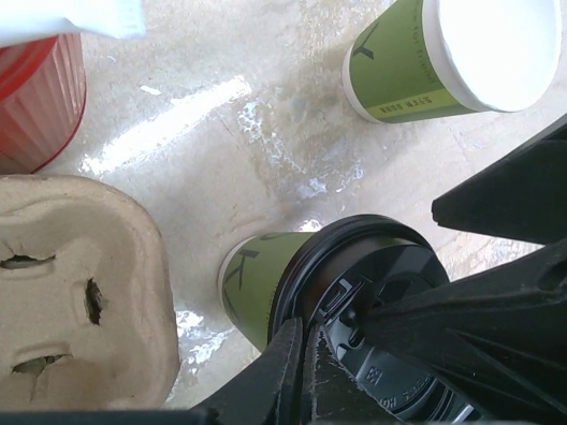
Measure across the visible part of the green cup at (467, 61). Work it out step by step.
Physical span ~ 12.6 cm
Opposite edges: (344, 61), (556, 61)
Span in the image = 556 - 344 = 212 px
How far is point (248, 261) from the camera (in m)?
0.227
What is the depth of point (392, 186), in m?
0.318
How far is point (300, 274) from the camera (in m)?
0.153
